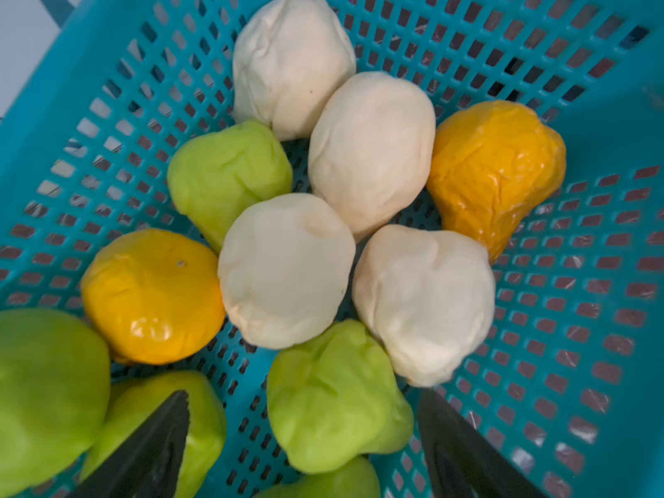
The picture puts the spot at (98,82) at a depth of 4.6 inches.
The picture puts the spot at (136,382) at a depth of 5.8 inches.
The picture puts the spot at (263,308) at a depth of 5.1 inches.
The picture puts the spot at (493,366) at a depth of 6.0 inches.
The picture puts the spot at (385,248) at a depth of 6.0 inches.
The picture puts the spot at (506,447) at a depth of 5.1 inches.
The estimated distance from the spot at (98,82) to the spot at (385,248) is 6.2 inches.
